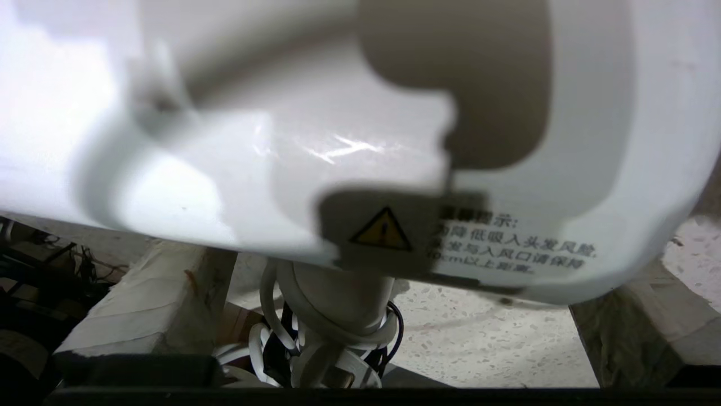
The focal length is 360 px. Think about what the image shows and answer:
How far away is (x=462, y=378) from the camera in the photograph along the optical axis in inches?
8.88

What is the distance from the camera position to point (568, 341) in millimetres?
191

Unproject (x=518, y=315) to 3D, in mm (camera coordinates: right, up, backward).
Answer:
(76, -55, -179)

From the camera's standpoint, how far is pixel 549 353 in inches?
7.86

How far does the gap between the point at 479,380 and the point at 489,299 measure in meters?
0.084

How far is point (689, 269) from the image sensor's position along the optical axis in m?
0.149

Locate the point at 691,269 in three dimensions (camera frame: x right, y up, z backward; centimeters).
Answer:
(13.5, -2.7, -14.8)

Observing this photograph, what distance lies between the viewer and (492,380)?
0.741 feet

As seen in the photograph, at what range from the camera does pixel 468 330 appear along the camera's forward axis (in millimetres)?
191

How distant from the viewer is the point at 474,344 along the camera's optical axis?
0.199 meters

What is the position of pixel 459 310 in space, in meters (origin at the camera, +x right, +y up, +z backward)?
(0.047, -0.053, -0.180)

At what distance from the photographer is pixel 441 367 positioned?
8.64 inches

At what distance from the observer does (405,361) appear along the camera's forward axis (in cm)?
21.8

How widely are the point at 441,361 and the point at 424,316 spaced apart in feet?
0.161
